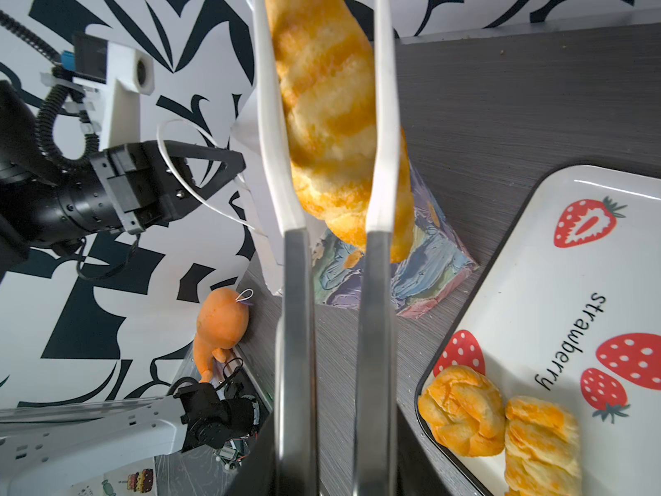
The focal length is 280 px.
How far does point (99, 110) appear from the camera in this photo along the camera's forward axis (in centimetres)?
25.0

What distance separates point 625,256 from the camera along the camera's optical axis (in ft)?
0.91

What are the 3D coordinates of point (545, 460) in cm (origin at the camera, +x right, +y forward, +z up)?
(19.5, 24.5, -18.0)

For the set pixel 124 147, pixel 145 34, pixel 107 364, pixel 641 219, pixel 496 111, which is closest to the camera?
pixel 124 147

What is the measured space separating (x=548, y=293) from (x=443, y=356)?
0.451ft

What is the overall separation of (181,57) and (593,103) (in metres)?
0.66

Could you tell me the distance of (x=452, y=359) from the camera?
1.144ft

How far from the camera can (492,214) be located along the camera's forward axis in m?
0.37

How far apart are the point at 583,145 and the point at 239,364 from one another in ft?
2.26

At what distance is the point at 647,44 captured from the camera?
314 mm

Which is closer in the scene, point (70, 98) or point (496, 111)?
point (70, 98)

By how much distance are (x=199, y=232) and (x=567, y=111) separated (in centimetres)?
71.1

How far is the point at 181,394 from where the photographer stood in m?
0.46

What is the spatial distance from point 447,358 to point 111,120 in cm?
42.2

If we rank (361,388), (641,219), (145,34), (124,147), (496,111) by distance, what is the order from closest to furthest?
1. (361,388)
2. (124,147)
3. (641,219)
4. (496,111)
5. (145,34)

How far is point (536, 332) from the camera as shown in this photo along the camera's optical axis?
30.4 cm

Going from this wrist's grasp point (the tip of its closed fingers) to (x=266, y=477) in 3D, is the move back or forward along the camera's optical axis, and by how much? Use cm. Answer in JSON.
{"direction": "back", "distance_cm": 3.3}

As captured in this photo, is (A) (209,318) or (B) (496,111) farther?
(A) (209,318)

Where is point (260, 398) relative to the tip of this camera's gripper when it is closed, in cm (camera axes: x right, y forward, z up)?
(-14.0, 46.1, -22.9)

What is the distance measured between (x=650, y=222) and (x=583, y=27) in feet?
0.89

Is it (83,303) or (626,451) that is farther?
(83,303)

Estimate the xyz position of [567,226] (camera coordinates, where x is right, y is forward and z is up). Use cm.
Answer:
(27.1, 31.1, 2.3)

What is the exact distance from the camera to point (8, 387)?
1.848ft

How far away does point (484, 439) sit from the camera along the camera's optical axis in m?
0.28

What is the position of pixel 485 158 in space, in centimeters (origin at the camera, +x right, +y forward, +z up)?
(22.3, 39.7, 12.0)

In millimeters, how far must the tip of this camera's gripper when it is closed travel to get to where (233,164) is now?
238

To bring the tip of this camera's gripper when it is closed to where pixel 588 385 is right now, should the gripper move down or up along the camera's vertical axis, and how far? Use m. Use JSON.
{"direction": "down", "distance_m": 0.076}
